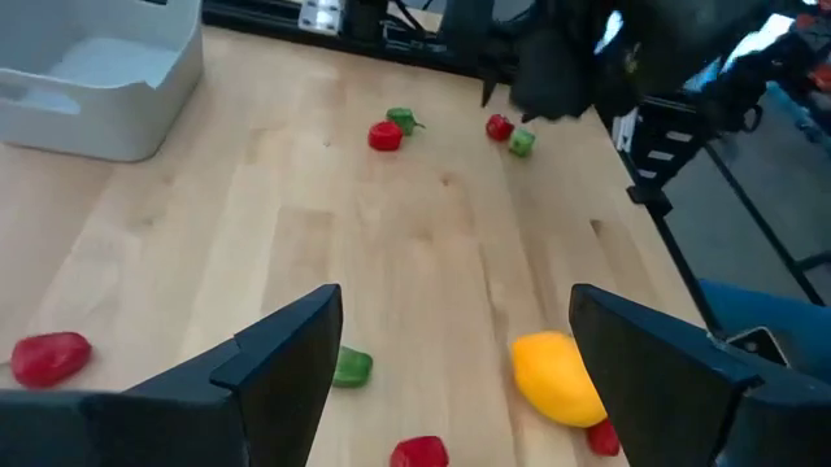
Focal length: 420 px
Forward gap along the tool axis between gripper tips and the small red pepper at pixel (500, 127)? 432 mm
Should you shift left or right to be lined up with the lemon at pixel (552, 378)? Right
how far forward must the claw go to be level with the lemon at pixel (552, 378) 143 mm
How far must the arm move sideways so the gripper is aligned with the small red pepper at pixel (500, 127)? 88 mm to the right
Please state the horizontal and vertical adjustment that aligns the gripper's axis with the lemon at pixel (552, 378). 82 mm to the right; 134 mm down
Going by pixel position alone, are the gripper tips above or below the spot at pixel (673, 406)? Above
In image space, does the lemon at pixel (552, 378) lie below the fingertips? Yes
